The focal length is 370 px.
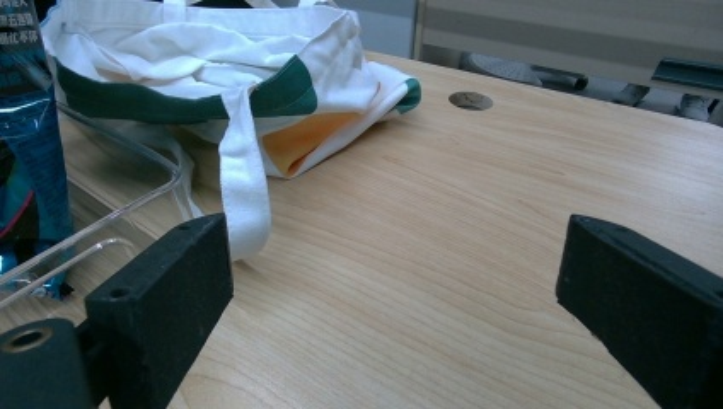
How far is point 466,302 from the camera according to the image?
0.702ft

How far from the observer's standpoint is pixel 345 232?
0.842 feet

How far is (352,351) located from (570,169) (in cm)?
24.8

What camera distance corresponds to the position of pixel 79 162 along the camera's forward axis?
1.043 ft

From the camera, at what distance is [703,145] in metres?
0.35

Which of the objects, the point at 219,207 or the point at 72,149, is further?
the point at 72,149

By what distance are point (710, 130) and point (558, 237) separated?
26.7cm

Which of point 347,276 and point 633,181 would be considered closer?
point 347,276

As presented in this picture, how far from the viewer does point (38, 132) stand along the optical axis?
19.8 centimetres

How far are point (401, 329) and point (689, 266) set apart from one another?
0.489 ft

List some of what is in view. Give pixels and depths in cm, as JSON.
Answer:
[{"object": "strap", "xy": [242, 171], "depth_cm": 19.8}]

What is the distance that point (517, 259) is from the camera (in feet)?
0.79

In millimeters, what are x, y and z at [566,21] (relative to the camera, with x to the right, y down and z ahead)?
(667, -592, 1191)

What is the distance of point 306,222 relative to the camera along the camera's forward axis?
263 millimetres

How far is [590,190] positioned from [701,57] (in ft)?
3.89

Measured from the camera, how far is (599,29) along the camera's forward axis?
3.797 feet

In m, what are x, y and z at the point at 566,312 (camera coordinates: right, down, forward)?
(0.117, 0.062, 0.209)

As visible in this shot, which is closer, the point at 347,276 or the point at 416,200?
the point at 347,276
